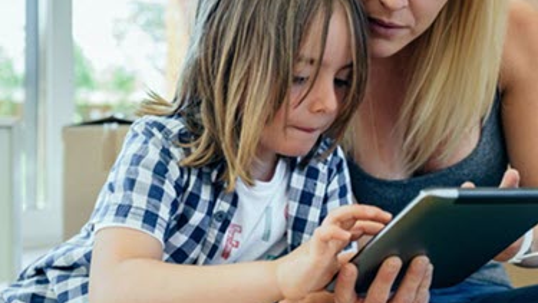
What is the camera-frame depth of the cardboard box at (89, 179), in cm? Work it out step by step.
Edge pixels: (72, 124), (71, 236)
Actual span across the line of sight ≈ 18.9 cm
Span in pixels = √((72 - 71)² + (236 - 124)²) = 112 px
Focal length ≈ 890 px
Distance from the camera = focal length · actual span / span in pixels = 890 · 18.9 / 112 = 150.2 cm
